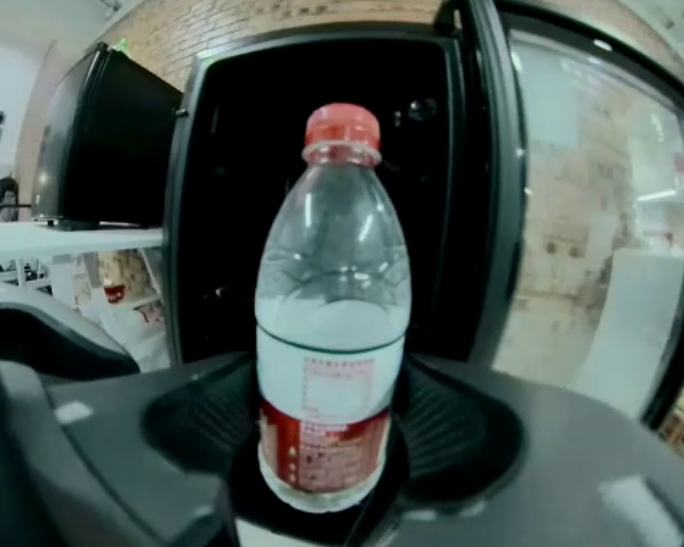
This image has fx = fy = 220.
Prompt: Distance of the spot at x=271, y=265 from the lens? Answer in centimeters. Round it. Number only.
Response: 7

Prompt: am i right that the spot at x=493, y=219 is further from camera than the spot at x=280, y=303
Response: Yes.

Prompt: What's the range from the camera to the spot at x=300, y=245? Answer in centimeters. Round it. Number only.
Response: 7

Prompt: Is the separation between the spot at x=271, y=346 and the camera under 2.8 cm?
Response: No.

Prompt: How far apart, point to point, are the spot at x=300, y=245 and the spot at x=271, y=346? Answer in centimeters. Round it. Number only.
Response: 3

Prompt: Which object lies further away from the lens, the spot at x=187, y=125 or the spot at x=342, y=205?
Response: spot at x=187, y=125

